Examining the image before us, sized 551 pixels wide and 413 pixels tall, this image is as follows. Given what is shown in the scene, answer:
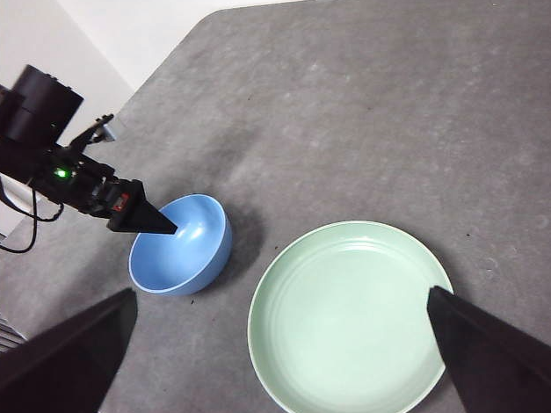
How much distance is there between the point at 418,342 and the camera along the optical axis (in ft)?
1.148

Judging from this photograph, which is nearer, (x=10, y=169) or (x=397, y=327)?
(x=397, y=327)

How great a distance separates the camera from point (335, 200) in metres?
0.479

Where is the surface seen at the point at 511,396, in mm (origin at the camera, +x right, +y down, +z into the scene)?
(50, 41, 84)

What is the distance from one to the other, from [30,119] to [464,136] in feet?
1.503

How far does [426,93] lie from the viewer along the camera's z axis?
517mm

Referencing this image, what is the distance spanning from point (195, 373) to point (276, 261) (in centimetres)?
14.5

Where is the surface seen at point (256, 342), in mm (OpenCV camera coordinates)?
(-19, 133, 390)

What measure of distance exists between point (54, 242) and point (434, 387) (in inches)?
24.02

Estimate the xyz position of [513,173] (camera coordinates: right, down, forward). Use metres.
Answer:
(0.244, -0.034, 0.404)

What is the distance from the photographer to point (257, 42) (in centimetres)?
78.2

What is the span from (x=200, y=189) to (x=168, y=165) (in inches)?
4.15

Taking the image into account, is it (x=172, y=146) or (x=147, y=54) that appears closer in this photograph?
(x=172, y=146)

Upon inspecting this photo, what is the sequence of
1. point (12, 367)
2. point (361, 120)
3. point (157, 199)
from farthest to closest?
point (157, 199), point (361, 120), point (12, 367)

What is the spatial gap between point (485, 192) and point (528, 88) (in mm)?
154

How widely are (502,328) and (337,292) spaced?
0.317 metres

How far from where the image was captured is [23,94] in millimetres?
384

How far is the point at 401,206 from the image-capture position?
1.433 ft

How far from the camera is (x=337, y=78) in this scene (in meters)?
0.612

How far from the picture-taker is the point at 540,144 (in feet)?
1.343

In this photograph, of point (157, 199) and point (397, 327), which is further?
point (157, 199)

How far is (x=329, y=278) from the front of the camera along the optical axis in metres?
0.415

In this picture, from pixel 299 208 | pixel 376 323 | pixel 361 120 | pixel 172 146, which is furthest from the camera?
pixel 172 146
